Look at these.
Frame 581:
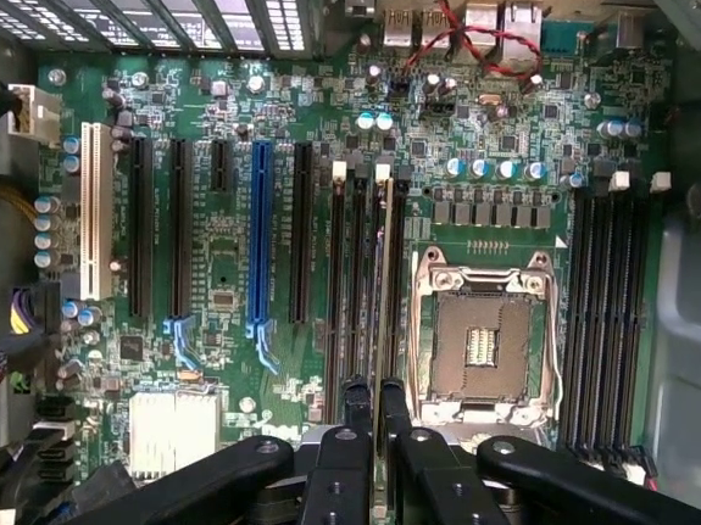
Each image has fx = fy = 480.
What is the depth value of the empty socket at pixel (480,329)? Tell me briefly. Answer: 24.9 centimeters, roughly.
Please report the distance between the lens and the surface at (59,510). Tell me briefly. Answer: Approximately 23.5 centimeters.
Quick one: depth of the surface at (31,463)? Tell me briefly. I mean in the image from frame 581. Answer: Approximately 22.0 centimeters.
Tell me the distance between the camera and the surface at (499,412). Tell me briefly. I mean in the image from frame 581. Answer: Approximately 25.2 centimeters.
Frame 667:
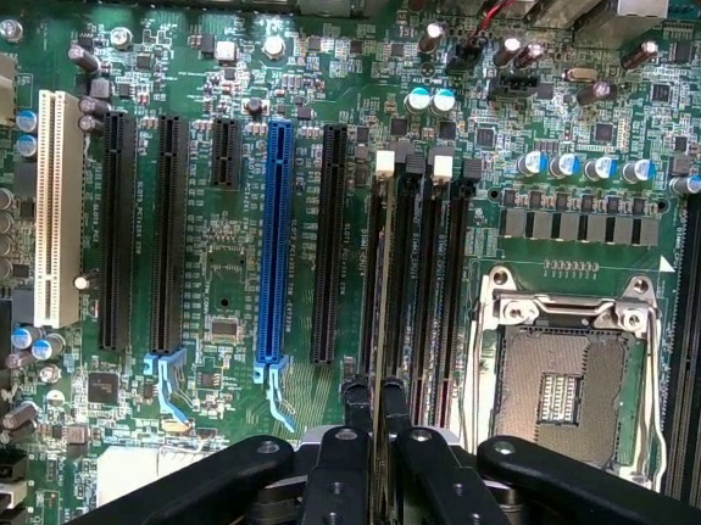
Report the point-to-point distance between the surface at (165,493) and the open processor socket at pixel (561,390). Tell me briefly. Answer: My estimate is 15.9 centimeters.
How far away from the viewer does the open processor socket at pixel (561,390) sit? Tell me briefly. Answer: Estimated at 19.1 centimeters.
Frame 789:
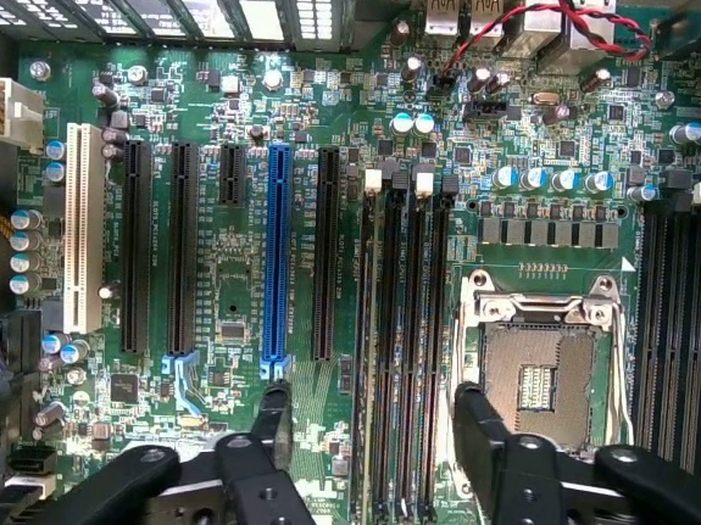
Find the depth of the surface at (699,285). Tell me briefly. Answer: Roughly 21.4 centimeters from the viewpoint.
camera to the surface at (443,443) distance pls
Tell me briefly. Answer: The surface at (443,443) sits about 21.2 centimeters away.
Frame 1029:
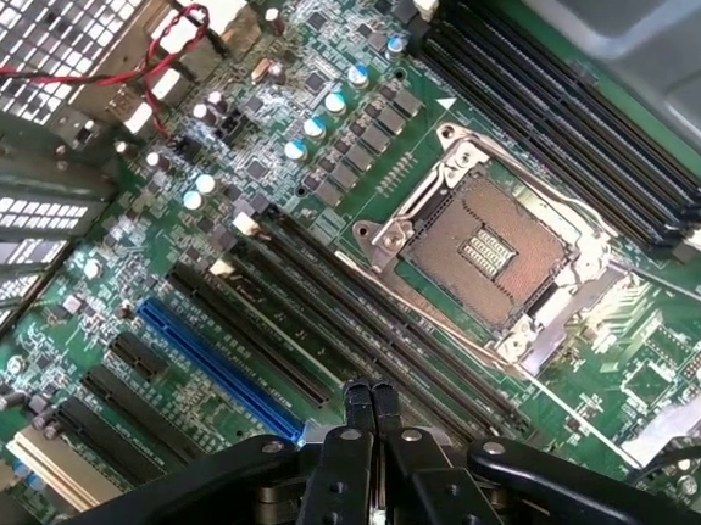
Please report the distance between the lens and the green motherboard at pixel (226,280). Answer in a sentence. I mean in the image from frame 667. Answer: The camera is 18.6 centimeters from the green motherboard at pixel (226,280).
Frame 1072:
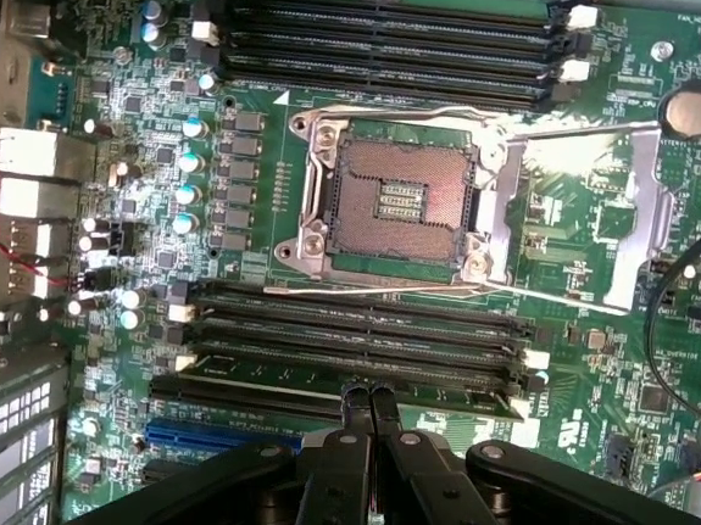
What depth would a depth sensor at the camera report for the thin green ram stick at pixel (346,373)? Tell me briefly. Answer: Around 21.0 centimeters.
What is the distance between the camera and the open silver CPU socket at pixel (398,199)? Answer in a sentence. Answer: The camera is 20.6 centimeters from the open silver CPU socket at pixel (398,199).
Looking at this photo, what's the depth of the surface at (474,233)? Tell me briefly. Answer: Roughly 20.4 centimeters from the viewpoint.
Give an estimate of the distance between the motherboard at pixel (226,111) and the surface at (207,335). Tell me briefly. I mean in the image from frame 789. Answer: 9.7 centimeters
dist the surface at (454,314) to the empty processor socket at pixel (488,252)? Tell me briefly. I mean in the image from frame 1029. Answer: ~3.1 centimeters
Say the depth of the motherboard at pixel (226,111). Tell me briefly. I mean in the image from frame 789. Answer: Approximately 20.4 centimeters.
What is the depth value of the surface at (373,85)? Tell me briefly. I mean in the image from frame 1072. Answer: The surface at (373,85) sits about 20.0 centimeters away.
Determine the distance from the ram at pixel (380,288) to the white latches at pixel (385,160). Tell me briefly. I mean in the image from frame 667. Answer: Estimated: 4.9 centimeters.
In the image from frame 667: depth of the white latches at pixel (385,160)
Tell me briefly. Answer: Roughly 16.6 centimeters.
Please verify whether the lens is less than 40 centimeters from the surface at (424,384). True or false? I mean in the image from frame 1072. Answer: true
